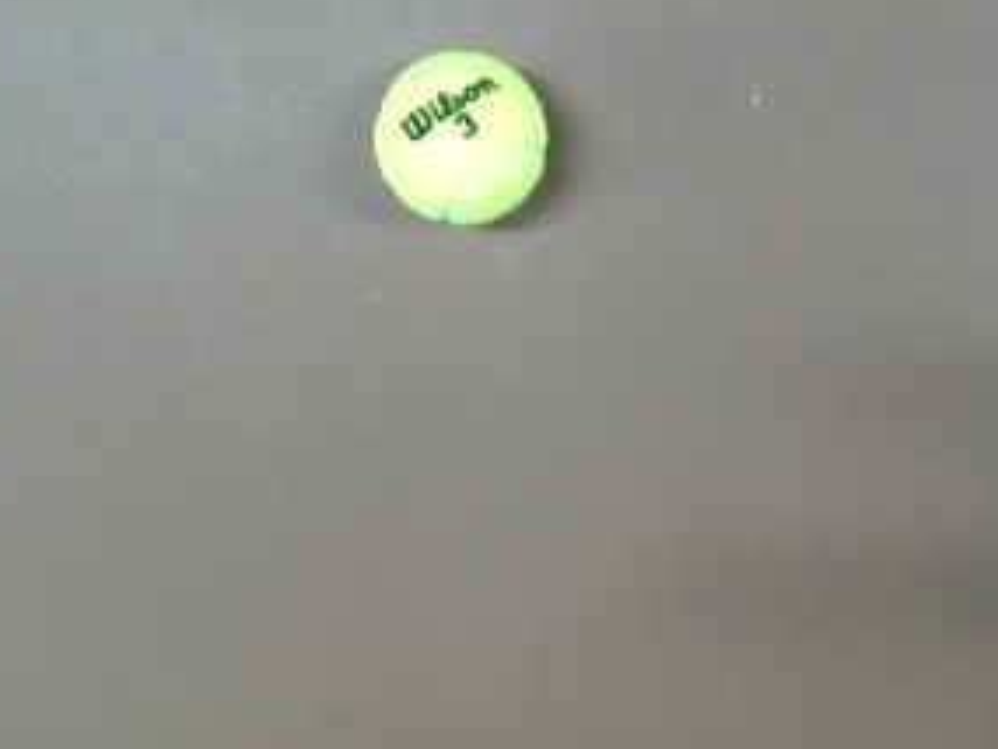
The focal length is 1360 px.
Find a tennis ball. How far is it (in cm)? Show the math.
Pixel: (463, 120)
Opposite edges: (376, 140), (544, 140)
Size in pixels = 544 - 376 = 168 px
Actual size ≈ 6.6 cm
Depth = focal length × actual size / size in pixels = 1360 × 6.6 / 168 = 53.4 cm
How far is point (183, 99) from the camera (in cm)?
58.2
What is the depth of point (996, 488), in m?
0.597
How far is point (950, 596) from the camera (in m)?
0.606
